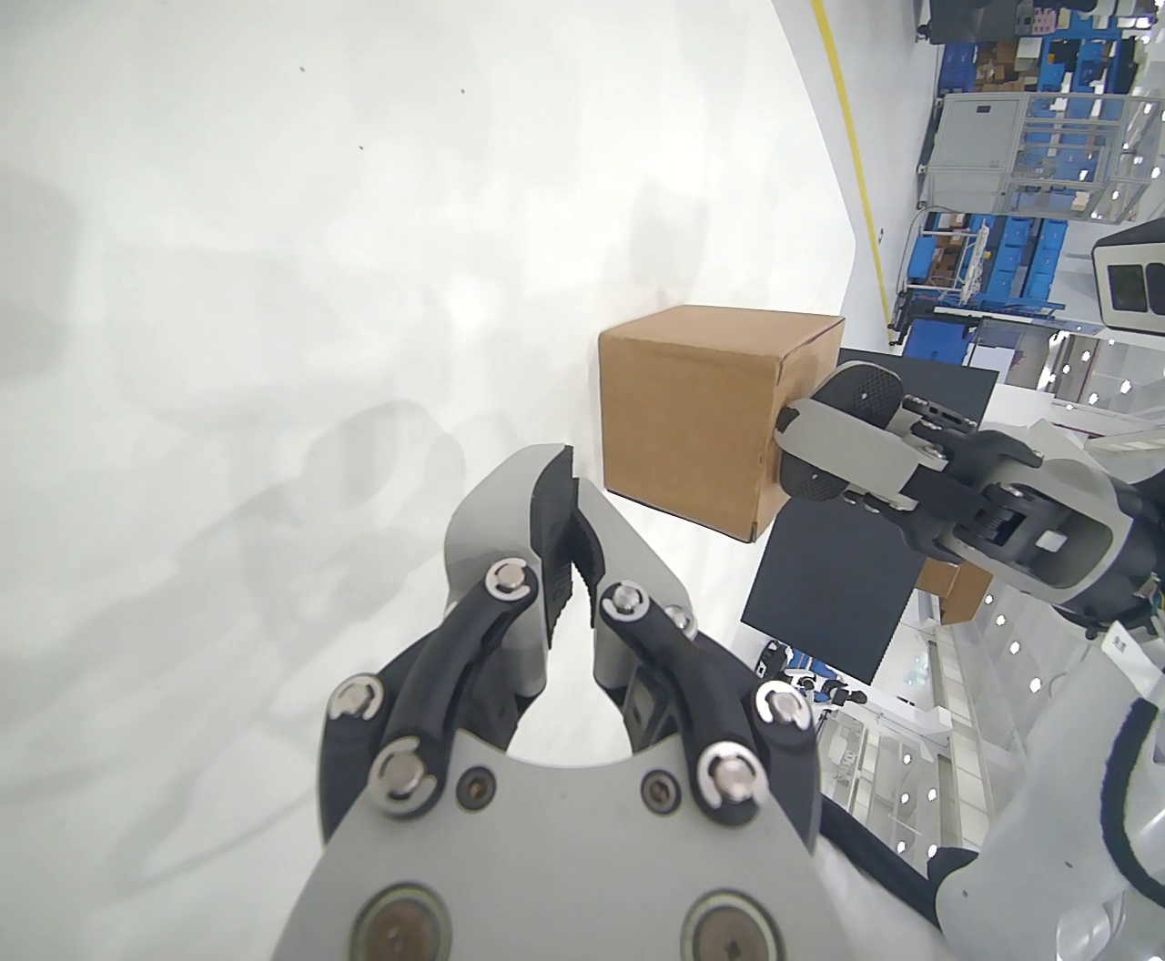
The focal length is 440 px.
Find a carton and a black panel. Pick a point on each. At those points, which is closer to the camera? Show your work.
Carton: at (683, 428), depth ≈ 18.4 cm
Black panel: at (838, 582), depth ≈ 102.6 cm
Compare the depths: 18.4 < 102.6
Answer: carton
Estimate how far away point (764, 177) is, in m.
0.27
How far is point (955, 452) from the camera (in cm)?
14.4
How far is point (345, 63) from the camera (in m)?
0.09
